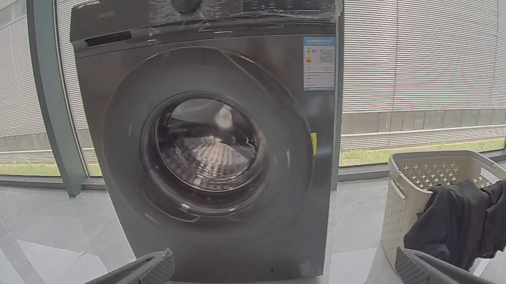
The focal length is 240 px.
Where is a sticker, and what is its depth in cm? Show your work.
Pixel: (317, 47)
Edge pixels: (319, 37), (319, 90)
Size in the image = 90 - 37 = 53 px
True size ≈ 10.8 cm
Distance from the camera = focal length * true size / size in the image = 240 * 10.8 / 53 = 48.9 cm
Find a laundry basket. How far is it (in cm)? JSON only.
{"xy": [415, 172], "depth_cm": 77.5}
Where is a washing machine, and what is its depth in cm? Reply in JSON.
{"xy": [207, 81], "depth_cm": 44.0}
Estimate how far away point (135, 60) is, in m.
0.44
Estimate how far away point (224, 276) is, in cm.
65.9
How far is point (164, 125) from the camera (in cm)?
52.1
